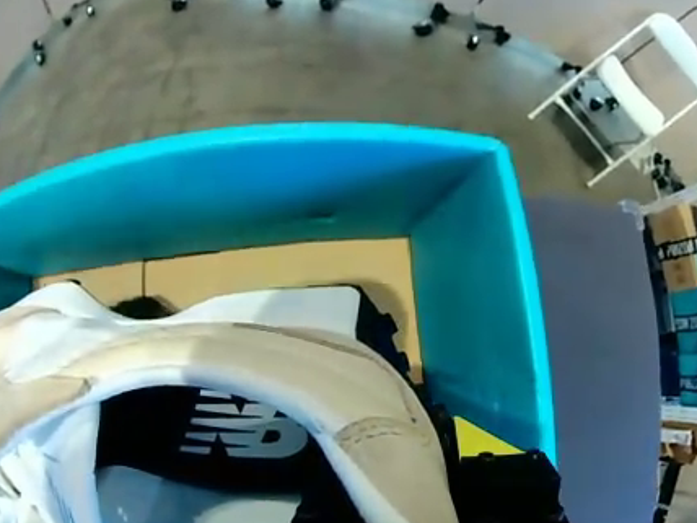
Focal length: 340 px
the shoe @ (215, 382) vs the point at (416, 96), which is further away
My answer is the point at (416, 96).
